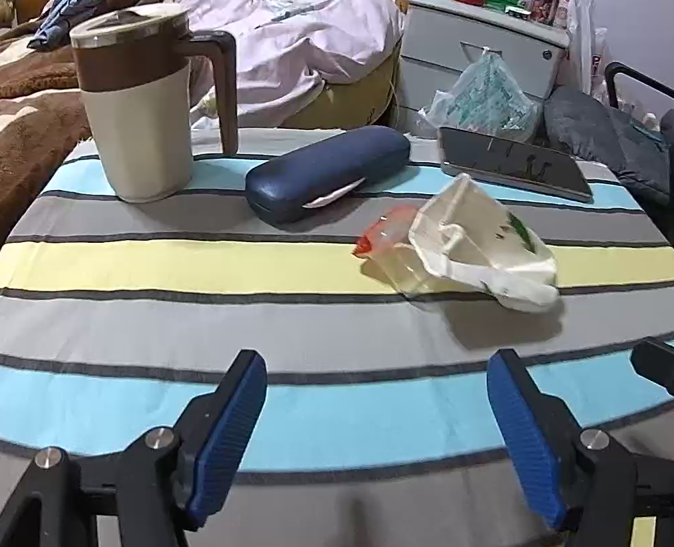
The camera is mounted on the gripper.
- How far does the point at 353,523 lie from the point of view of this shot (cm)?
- About 15.0 cm
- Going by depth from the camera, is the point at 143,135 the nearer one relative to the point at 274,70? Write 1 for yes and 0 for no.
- 1
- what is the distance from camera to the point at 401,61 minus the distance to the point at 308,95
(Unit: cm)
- About 19.4 cm
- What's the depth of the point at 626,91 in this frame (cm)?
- About 95.3 cm
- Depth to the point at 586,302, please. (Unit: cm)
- About 24.7 cm
